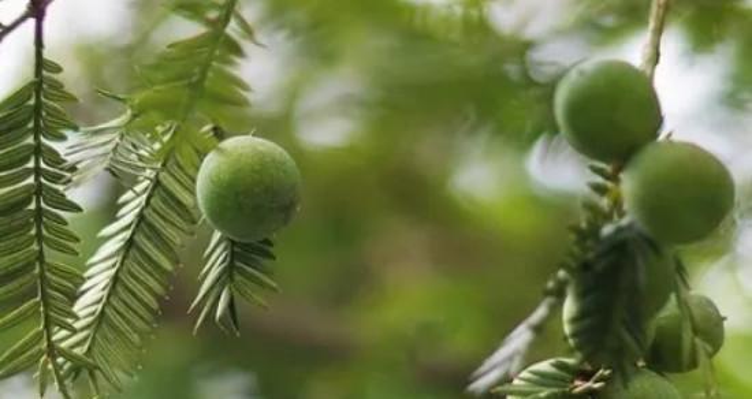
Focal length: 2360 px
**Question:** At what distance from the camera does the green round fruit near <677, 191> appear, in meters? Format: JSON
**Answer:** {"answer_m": 0.504}

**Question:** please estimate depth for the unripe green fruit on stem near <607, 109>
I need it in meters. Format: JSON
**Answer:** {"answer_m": 0.522}

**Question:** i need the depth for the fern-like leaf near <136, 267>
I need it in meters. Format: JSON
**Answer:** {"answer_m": 0.628}

